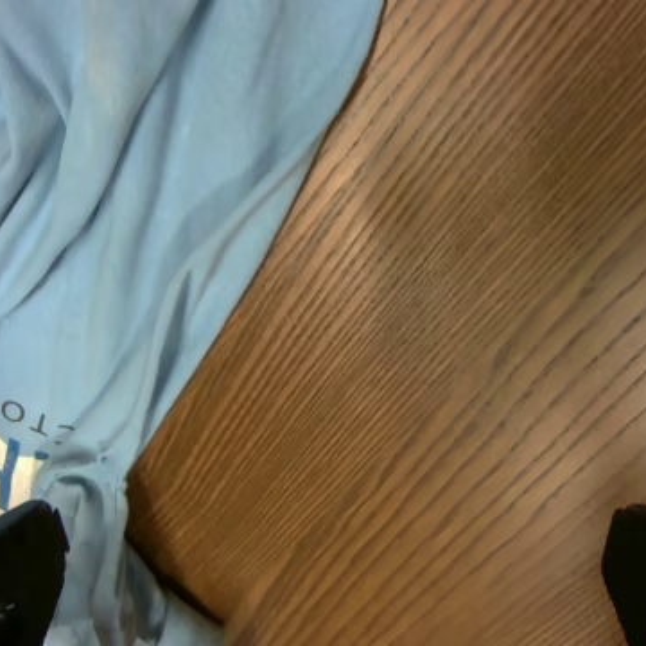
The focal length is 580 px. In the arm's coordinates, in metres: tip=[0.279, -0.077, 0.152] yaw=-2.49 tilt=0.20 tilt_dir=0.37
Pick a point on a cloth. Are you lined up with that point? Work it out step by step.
Cloth: pixel (13, 261)
Going straight down, the gripper lands at: (409, 266)
Error right in the image ≈ -0.187 m
Error up in the image ≈ -0.008 m
Image right, in the arm's axes = (cos(yaw), sin(yaw)) = (cos(-2.49), sin(-2.49)) = (-0.795, -0.606)
Image up, in the arm's axes = (-sin(yaw), cos(yaw)) = (0.606, -0.795)
Move = error right · image right + error up · image up = -0.187 · (-0.795, -0.606) + (-0.008) · (0.606, -0.795) = (0.144, 0.120) m
Target = tip + move = (0.279, -0.077) + (0.144, 0.120) = (0.423, 0.043) m
Length of the move = √(0.144² + 0.120²) = 0.187 m
Lined up (within 0.02 m)? 0.187 ≥ 0.02, so no
